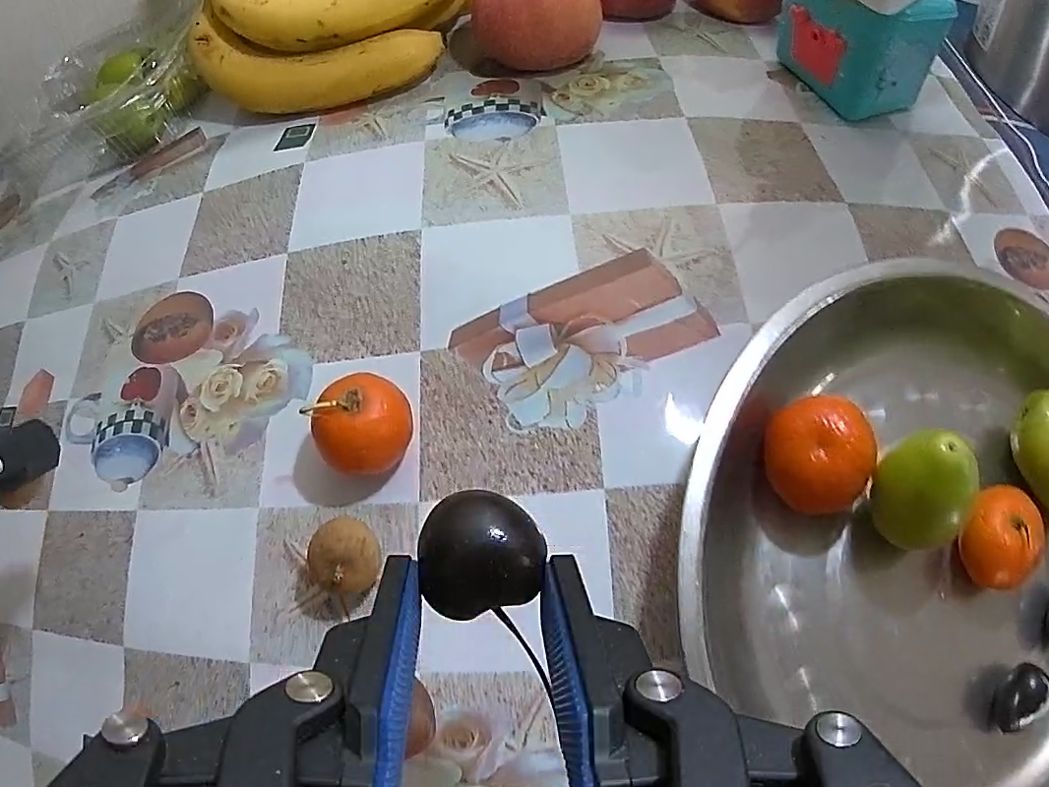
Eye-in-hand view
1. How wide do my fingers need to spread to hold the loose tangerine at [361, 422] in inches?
1.4 inches
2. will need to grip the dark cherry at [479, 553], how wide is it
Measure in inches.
1.0 inches
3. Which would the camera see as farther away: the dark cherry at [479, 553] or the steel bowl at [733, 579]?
the steel bowl
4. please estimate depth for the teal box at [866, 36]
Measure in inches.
7.8 inches
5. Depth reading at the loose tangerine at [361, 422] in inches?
7.8 inches
